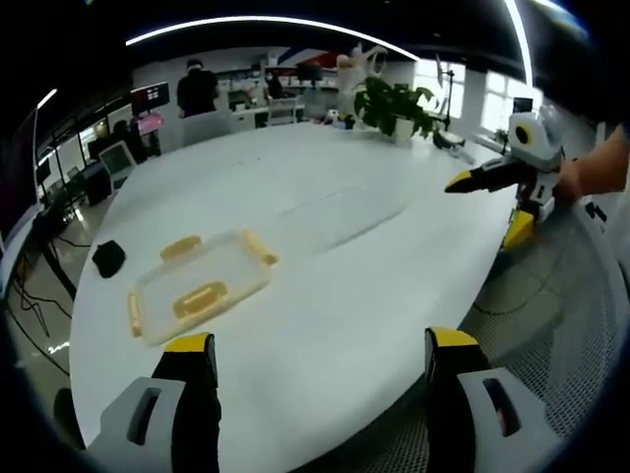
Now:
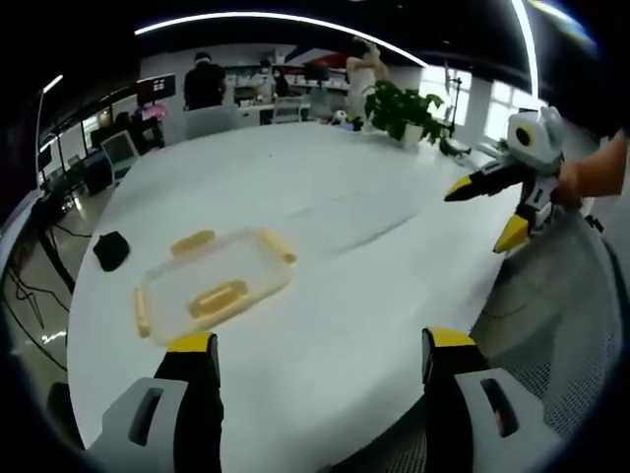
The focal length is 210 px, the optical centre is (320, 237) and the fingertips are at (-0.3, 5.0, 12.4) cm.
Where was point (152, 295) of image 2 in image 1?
[144, 299]
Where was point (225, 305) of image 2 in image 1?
[207, 305]
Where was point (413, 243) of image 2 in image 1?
[402, 238]
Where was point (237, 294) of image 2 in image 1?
[217, 294]
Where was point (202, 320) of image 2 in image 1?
[187, 320]
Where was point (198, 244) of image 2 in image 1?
[185, 249]
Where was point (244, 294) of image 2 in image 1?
[223, 294]
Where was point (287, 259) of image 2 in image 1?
[268, 260]
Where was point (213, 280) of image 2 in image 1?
[197, 282]
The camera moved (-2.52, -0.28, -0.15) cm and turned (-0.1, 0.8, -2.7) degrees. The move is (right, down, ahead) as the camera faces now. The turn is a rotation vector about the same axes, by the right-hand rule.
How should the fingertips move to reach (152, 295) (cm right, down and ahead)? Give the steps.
Match in image 1: (144, 299)
Lens distortion: too large to triangulate
Estimated depth ~ 18.2 cm
Right of the camera ~ -19.9 cm
Down from the camera ~ 6.8 cm
Offset = (right, down, depth) - fingertips = (-19.9, 6.8, 18.2) - (-0.3, 5.0, 12.4) = (-19.6, 1.8, 5.8) cm
Between the fingers? no
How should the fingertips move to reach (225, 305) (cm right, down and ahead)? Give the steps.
Match in image 1: (207, 305)
Lens distortion: too large to triangulate
Estimated depth ~ 17.3 cm
Right of the camera ~ -8.8 cm
Down from the camera ~ 6.3 cm
Offset = (right, down, depth) - fingertips = (-8.8, 6.3, 17.3) - (-0.3, 5.0, 12.4) = (-8.5, 1.3, 4.9) cm
Between the fingers? no
